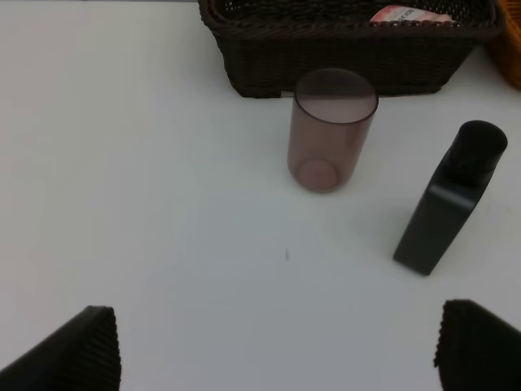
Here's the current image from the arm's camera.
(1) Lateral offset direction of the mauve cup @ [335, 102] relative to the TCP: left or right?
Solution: Right.
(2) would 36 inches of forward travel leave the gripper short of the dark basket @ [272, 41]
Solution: Nope.
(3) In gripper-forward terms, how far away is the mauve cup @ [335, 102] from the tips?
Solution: 301 millimetres.
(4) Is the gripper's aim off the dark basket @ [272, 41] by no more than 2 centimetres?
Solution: Nope.
